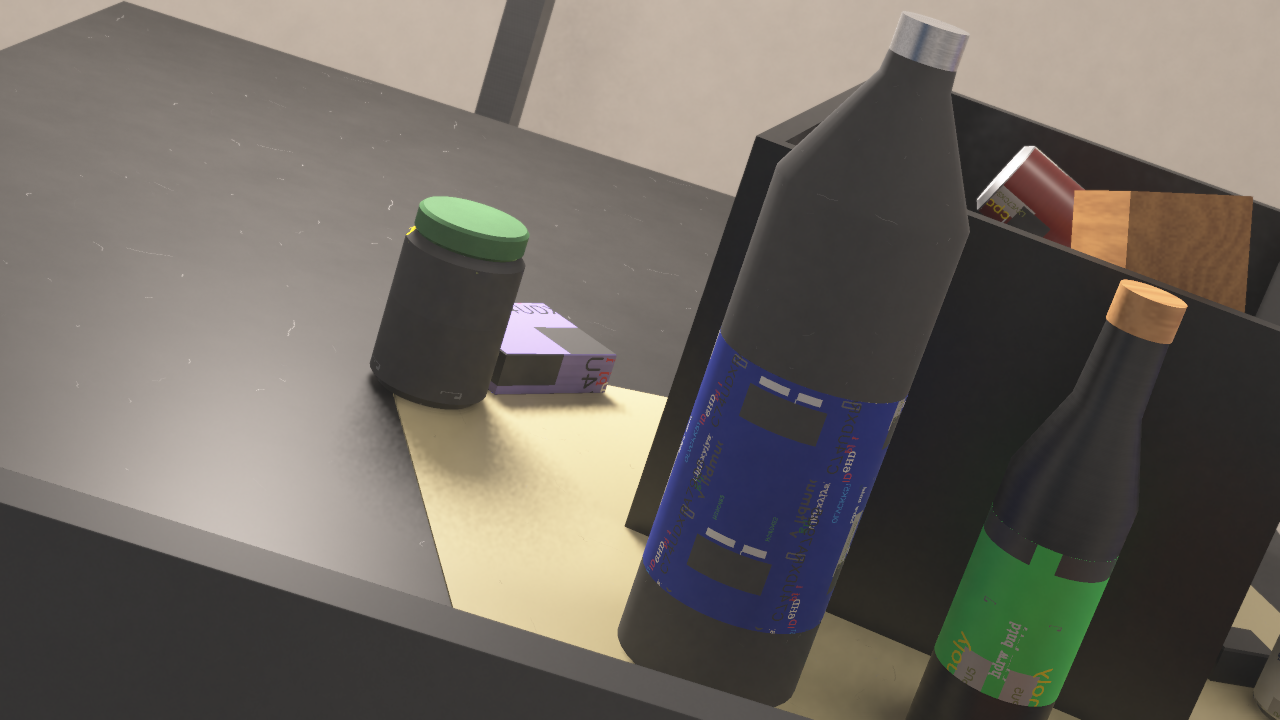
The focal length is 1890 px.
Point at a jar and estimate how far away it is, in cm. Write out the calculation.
Location: (450, 303)
Endpoints: (421, 404), (478, 203)
Size in pixels = √((478 − 421)² + (404 − 203)²) = 209 px
Physical size ≈ 11.9 cm
Depth = focal length × physical size ÷ size in pixels = 1890 × 11.9 ÷ 209 = 107.6 cm
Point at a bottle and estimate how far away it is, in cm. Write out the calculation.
Location: (1053, 531)
Endpoints: (998, 490), (1124, 542)
Size in pixels = √((1124 − 998)² + (542 − 490)²) = 136 px
Physical size ≈ 5.9 cm
Depth = focal length × physical size ÷ size in pixels = 1890 × 5.9 ÷ 136 = 82.0 cm
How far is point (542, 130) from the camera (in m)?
4.088
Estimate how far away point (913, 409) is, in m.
0.939
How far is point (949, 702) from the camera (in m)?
0.858
